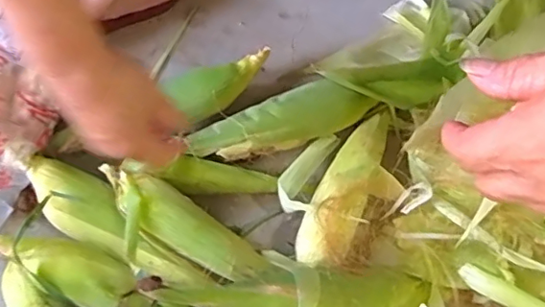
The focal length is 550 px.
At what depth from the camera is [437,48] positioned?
0.62 metres

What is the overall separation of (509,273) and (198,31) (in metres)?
0.43

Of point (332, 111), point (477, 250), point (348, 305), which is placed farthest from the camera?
point (332, 111)

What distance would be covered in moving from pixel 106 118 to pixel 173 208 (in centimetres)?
15.6

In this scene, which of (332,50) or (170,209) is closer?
(170,209)

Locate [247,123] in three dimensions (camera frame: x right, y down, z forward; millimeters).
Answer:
(-27, -33, 594)

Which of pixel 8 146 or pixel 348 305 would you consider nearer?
pixel 348 305

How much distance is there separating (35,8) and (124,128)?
0.343 feet

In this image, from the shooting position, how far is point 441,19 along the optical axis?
0.63 meters

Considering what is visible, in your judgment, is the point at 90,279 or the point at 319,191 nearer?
the point at 90,279

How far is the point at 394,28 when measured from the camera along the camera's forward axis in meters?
0.69

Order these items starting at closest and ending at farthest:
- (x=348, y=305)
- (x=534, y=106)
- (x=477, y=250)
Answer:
(x=534, y=106) < (x=348, y=305) < (x=477, y=250)

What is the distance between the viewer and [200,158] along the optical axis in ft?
1.93

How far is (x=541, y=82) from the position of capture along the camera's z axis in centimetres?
23.6

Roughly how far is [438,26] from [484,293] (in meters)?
0.30

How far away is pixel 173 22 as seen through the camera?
0.67 metres

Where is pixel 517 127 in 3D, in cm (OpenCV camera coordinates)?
(10.2, -1.1, 23.0)

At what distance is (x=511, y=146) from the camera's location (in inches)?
9.09

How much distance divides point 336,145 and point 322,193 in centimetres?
7.6

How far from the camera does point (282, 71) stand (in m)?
0.65

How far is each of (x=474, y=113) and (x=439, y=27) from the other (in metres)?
0.16

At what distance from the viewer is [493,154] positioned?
0.24 metres

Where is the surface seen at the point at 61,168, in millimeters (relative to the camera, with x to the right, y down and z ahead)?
(-225, 16, 588)
